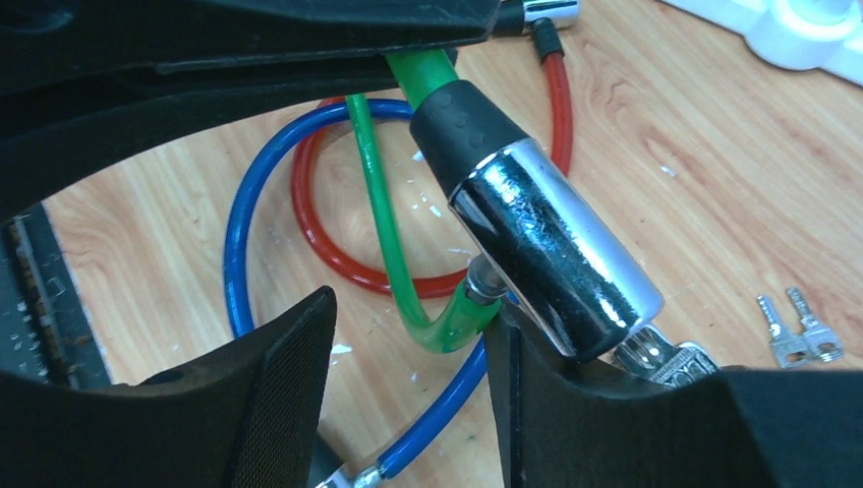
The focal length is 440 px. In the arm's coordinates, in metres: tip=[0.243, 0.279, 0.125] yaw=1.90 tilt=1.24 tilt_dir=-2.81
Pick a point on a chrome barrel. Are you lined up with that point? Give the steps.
Chrome barrel: pixel (555, 255)
Where the gripper would land if lowered straight down: (415, 345)
Gap right in the picture ≈ 0.025 m
Gap up in the picture ≈ -0.013 m (measured parallel to the ground, though from here the point appears above the landing spot)
Picture right, in the arm's axes = (cos(yaw), sin(yaw)) = (cos(1.90), sin(1.90)) = (-0.323, 0.946)
Picture up, in the arm's axes = (-sin(yaw), cos(yaw)) = (-0.946, -0.323)
Move = gap right * picture right + gap up * picture up = 0.025 * (-0.323, 0.946) + (-0.013) * (-0.946, -0.323) = (0.004, 0.028) m
New position = tip + move = (0.243, 0.279) + (0.004, 0.028) = (0.247, 0.307) m
Distance to move = sqrt(0.004^2 + 0.028^2) = 0.028 m
Lined up (within 0.02 m)? 0.028 >= 0.02, so no
